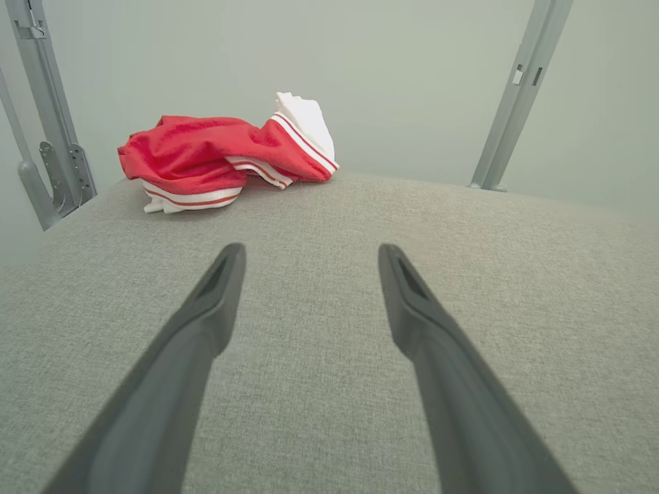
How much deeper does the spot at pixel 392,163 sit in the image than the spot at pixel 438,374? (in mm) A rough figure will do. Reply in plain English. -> The additional distance from the camera to the spot at pixel 392,163, beyond the spot at pixel 438,374, is 655 millimeters.
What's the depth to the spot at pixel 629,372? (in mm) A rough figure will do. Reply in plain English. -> From the lens, the spot at pixel 629,372 is about 215 millimeters away.
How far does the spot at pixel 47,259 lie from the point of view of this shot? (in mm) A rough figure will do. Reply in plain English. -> Seen from the camera, the spot at pixel 47,259 lies at a depth of 240 millimeters.
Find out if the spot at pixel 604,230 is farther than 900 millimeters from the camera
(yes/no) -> No
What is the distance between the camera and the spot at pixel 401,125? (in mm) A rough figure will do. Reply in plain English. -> The range from the camera to the spot at pixel 401,125 is 683 millimeters.
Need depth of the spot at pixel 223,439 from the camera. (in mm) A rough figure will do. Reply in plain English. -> The spot at pixel 223,439 appears at a camera distance of 159 millimeters.
